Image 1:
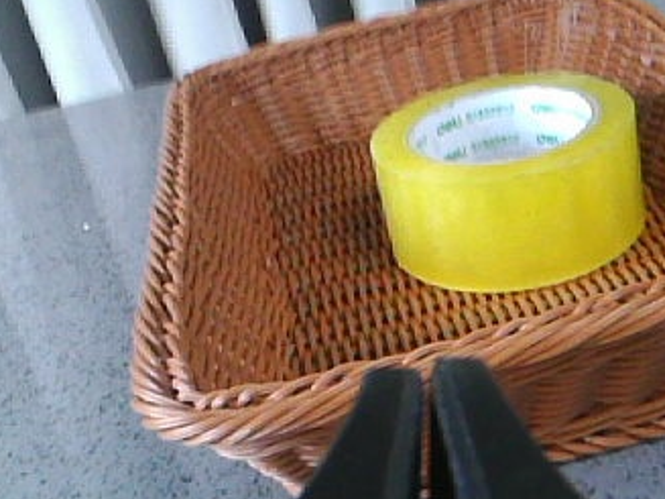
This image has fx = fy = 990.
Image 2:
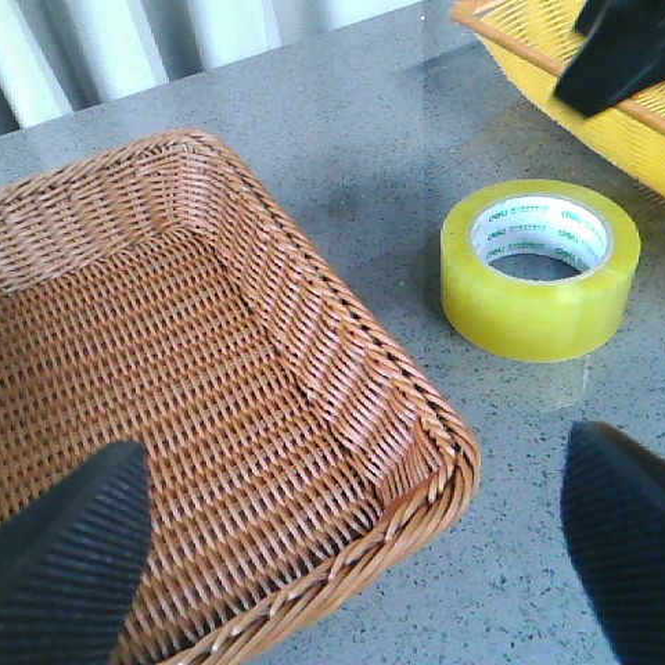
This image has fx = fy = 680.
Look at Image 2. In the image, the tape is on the right.
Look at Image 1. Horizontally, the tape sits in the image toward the right.
